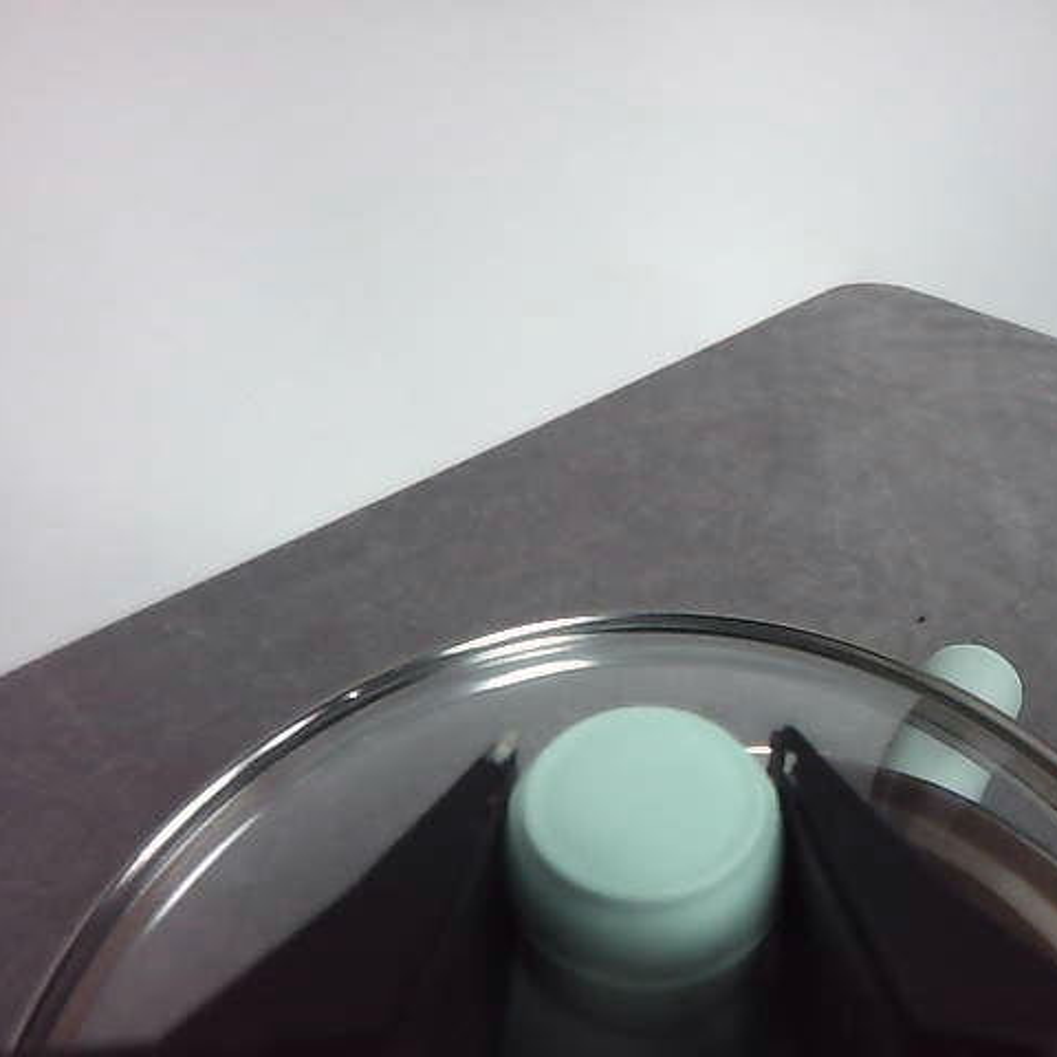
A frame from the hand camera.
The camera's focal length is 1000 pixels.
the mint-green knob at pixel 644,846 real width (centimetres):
3
